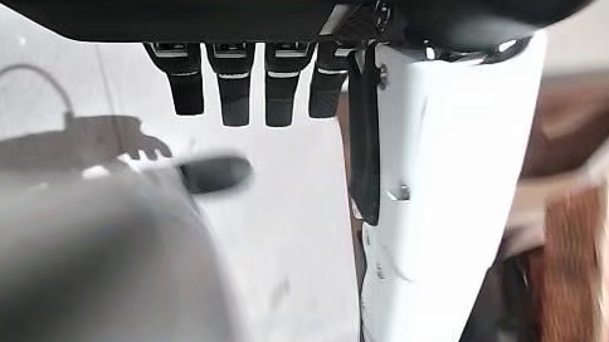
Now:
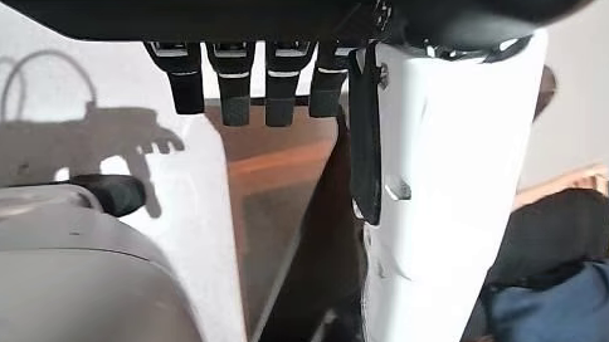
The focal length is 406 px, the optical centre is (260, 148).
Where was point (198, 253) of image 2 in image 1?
[316, 209]
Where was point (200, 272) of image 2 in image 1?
[319, 226]
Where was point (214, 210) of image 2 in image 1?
[328, 170]
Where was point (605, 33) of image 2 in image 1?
out of view
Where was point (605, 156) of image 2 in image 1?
out of view
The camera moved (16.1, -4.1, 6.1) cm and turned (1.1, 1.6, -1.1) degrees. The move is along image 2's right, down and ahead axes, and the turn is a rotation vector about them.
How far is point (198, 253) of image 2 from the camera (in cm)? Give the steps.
Same point in image 1: (316, 209)
Lens distortion: small
With the camera's turn undone = (316, 209) rotated by (-1.1, -1.6, 1.1) degrees = (303, 218)
Disparity in x = 303 − 198 = 105 px
Pixels from centre = 303 − 260 = 43 px
Depth = (focal length × move right − pixels from centre × move ahead) / disparity = (406 × 16.1 − 43 × 6.1) / 105 = (6536.6 − 262.3) / 105 = 6274.3 / 105 = 59.8 cm
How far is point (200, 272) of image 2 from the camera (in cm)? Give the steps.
Same point in image 1: (319, 226)
Lens distortion: small
With the camera's turn undone = (319, 226) rotated by (-1.1, -1.6, 1.1) degrees = (306, 235)
Disparity in x = 306 − 200 = 106 px
Pixels from centre = 306 − 260 = 46 px
Depth = (focal length × move right − pixels from centre × move ahead) / disparity = (406 × 16.1 − 46 × 6.1) / 106 = (6536.6 − 280.6) / 106 = 6256 / 106 = 59.0 cm
